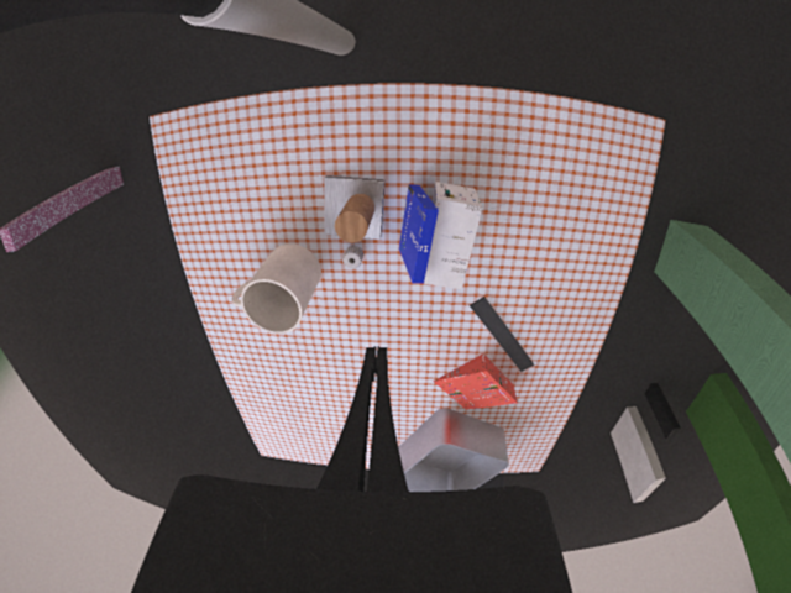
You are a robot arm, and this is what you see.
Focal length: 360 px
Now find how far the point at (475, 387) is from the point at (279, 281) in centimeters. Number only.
37.6
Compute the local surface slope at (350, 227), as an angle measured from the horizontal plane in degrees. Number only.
0
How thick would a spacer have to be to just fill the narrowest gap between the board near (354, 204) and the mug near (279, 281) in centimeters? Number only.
4.2
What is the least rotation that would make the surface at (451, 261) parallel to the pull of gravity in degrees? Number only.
90
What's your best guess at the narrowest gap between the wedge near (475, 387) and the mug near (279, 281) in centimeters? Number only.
27.1
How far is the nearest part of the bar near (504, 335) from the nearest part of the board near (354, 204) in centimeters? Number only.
17.1
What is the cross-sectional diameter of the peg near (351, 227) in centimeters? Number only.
3.9
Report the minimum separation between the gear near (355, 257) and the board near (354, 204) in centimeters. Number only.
1.8
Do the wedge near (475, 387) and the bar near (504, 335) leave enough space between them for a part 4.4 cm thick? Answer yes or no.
No
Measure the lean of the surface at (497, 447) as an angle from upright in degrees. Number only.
0
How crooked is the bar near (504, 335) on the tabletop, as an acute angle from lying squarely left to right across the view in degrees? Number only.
51
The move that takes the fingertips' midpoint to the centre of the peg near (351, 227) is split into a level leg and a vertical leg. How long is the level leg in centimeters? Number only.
8.7
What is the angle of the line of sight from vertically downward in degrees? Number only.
34
